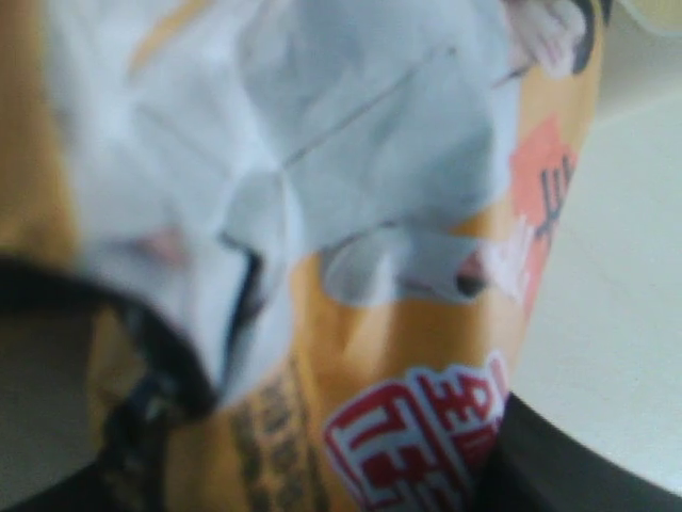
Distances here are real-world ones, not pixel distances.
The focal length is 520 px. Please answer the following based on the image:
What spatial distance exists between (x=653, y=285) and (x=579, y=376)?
0.316ft

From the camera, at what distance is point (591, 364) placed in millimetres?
250

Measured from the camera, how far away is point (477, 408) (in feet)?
0.247

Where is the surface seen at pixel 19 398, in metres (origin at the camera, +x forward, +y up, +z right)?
(0.125, -0.038, -0.076)

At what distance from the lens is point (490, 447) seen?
7.4 centimetres

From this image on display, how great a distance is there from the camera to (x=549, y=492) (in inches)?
2.45

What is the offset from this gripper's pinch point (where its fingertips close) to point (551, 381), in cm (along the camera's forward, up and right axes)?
(11.1, -3.2, 9.3)

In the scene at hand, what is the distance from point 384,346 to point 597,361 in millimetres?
213

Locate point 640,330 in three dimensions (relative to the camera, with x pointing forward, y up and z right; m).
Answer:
(0.282, -0.050, 0.160)

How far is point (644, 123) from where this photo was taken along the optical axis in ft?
1.096

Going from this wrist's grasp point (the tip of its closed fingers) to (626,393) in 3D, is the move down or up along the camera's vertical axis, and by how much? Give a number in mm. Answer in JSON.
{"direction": "down", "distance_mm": 45}

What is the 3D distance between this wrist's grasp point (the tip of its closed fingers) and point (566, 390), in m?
0.157

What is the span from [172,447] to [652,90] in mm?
194

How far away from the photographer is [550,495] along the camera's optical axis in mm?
62

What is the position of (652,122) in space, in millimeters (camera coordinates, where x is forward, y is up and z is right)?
(341, 73, 201)

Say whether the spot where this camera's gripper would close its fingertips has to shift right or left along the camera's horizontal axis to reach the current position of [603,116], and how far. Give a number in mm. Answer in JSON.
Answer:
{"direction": "right", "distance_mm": 104}

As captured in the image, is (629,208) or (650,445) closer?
(650,445)

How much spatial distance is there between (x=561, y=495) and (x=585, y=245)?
9.26 inches

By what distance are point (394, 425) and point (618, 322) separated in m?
0.240

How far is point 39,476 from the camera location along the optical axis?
0.404 ft

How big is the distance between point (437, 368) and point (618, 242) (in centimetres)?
25.5

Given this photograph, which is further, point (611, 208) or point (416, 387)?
point (611, 208)

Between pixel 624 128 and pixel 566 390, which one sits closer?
pixel 566 390

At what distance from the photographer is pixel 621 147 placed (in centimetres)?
31.1

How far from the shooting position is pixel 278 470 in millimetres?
71

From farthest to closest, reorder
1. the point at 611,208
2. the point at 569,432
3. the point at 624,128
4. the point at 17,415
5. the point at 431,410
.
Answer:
the point at 624,128
the point at 611,208
the point at 569,432
the point at 17,415
the point at 431,410

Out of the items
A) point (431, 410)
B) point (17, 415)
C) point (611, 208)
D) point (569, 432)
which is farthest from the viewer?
point (611, 208)
